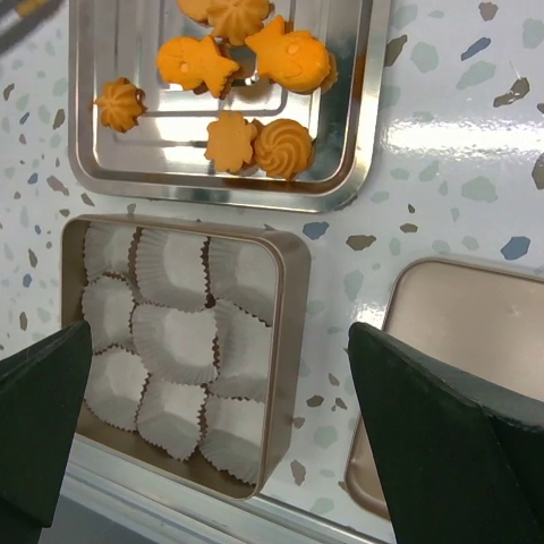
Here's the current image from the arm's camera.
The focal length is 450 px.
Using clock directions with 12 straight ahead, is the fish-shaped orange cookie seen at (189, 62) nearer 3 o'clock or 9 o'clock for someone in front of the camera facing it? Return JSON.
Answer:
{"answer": "3 o'clock"}
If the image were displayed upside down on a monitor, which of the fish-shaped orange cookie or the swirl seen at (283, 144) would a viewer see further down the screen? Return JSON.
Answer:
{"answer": "the fish-shaped orange cookie"}
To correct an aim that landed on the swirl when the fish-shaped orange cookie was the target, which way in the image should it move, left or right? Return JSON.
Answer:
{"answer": "left"}
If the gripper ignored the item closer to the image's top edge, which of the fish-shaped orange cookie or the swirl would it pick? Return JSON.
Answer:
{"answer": "the swirl"}
